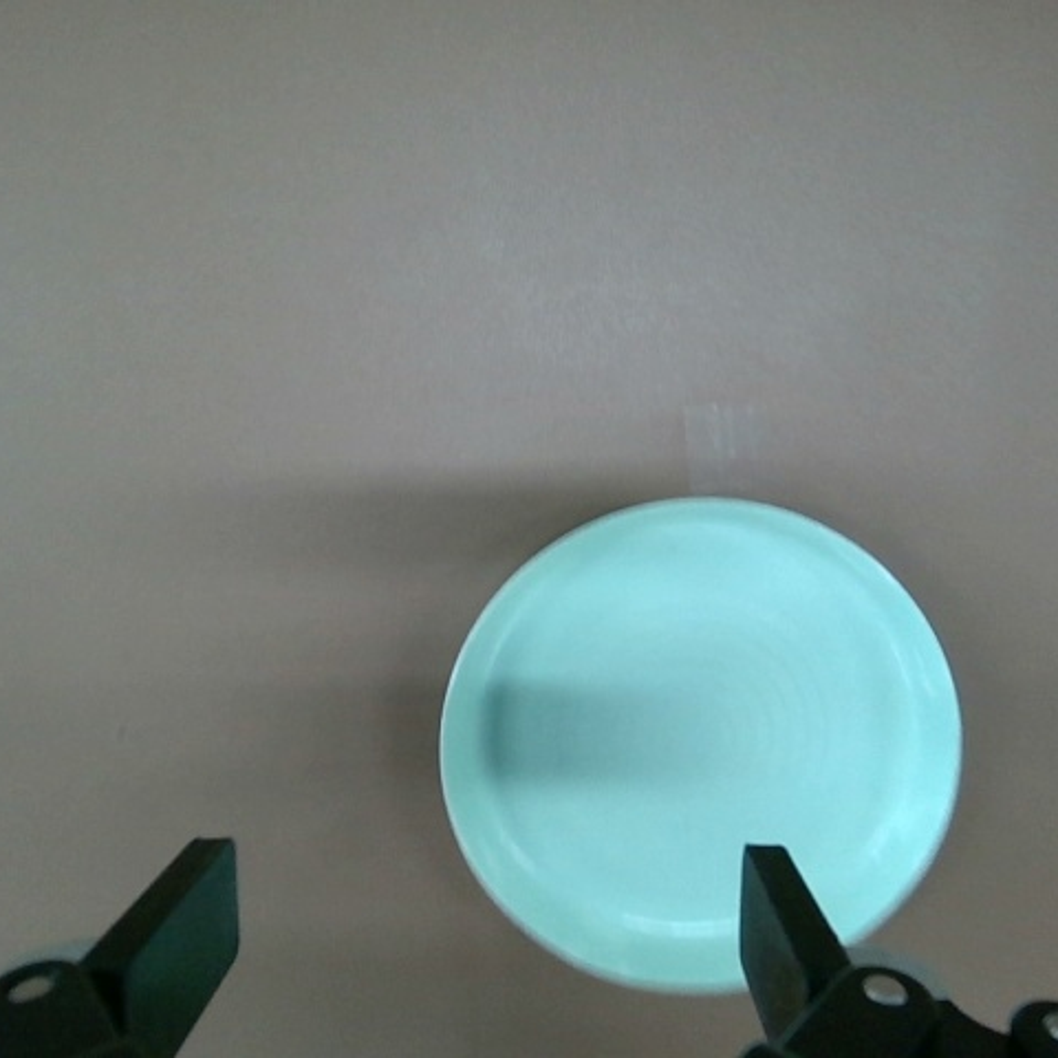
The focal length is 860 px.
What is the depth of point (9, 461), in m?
0.31
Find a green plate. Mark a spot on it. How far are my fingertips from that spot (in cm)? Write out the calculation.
Where the fingertips would meet: pixel (491, 861), depth ≈ 16.4 cm
Green plate: pixel (699, 739), depth ≈ 31.8 cm
Forward = object depth - fingertip depth = 31.8 - 16.4 = 15.4 cm
Right of the fingertips ≈ 6.8 cm
Down from the fingertips ≈ 1.3 cm
Straight-line distance = √(forward² + right² + down²) = √(15.4² + 6.8² + 1.3²) = 16.9 cm
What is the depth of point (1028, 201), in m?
0.29
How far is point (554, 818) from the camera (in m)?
0.32
